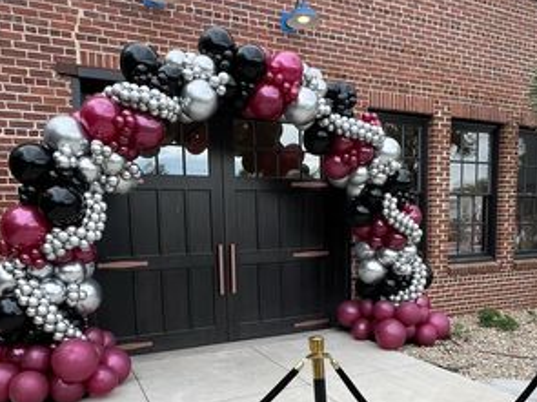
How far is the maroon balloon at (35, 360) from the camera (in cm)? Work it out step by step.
Endpoints: (21, 359), (50, 359)
Actual size ≈ 21.9 cm
Size in pixels = 50 - 21 = 29 px
Focal length ≈ 480 px
Distance = focal length * actual size / size in pixels = 480 * 21.9 / 29 = 362.5 cm
